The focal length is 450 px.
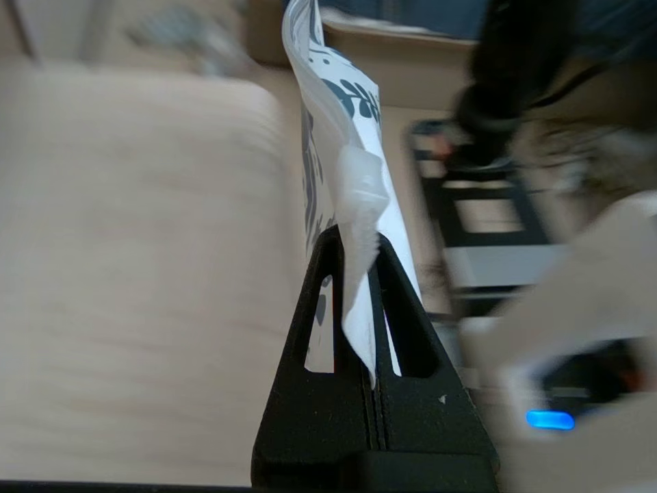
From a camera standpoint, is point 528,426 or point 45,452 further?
point 528,426

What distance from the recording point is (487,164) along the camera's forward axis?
57.9 cm

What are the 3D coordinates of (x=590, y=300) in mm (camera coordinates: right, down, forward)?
(174, 36, 299)

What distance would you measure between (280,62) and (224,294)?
1.54 metres

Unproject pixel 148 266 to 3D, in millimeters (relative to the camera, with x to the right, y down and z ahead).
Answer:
(-101, 11, 246)

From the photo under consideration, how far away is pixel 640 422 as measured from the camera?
0.850 ft

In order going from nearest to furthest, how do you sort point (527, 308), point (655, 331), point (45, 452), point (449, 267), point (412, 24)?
point (45, 452), point (655, 331), point (527, 308), point (449, 267), point (412, 24)

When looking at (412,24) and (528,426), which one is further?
(412,24)

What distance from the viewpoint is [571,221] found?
4.836 feet

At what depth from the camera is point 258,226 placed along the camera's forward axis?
0.28 metres

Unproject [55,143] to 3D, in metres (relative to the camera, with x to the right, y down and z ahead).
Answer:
(-0.178, -0.067, 0.283)

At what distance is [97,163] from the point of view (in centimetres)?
28.1

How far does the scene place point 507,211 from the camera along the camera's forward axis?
0.56m

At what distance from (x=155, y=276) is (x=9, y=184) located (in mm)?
109

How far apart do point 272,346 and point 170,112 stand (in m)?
0.19

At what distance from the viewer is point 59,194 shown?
261mm

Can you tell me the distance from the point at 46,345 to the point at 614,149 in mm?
2019

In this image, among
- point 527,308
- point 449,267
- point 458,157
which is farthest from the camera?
point 458,157

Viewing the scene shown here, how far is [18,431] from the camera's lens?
0.19 metres

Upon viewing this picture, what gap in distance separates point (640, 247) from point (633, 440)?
0.11 meters

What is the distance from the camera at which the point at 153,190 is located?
0.912ft

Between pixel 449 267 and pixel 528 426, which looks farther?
pixel 449 267

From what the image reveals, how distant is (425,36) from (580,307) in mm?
1301
